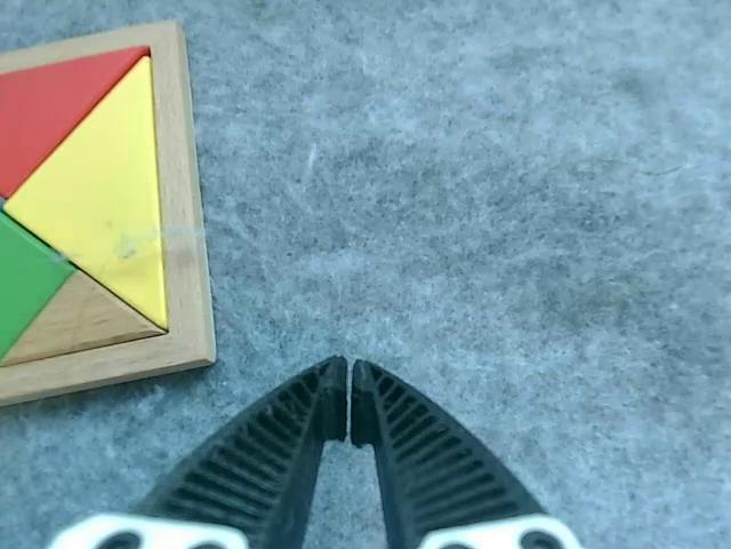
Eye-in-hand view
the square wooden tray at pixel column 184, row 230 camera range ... 156 mm
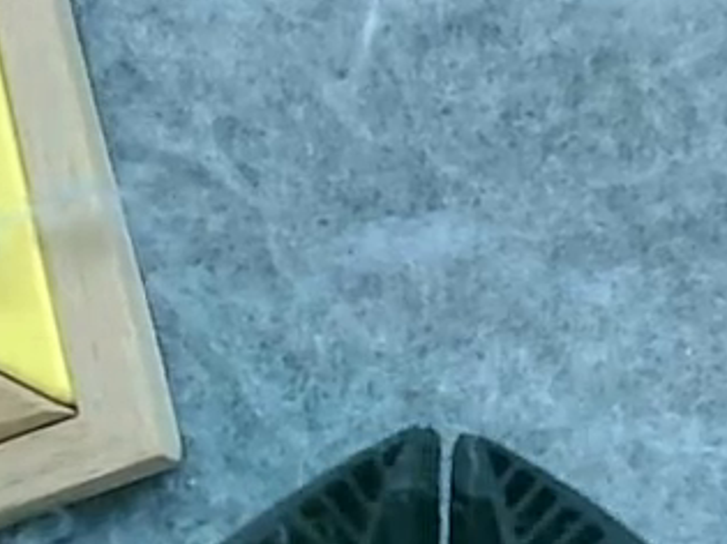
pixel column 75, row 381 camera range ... 152 mm
